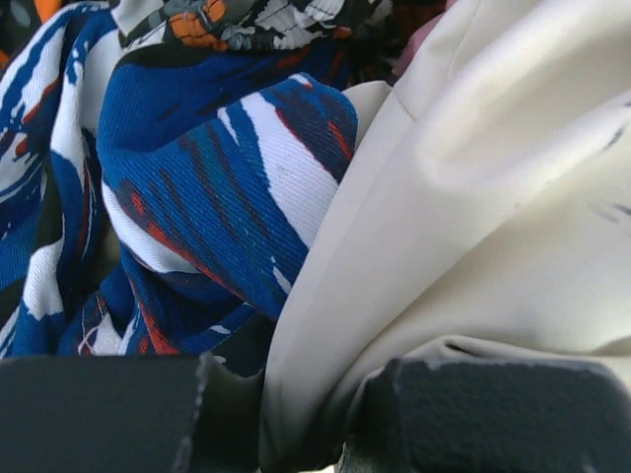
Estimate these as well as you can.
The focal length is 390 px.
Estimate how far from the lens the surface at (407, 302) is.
roughly 8.0 cm

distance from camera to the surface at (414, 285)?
roughly 8.0 cm

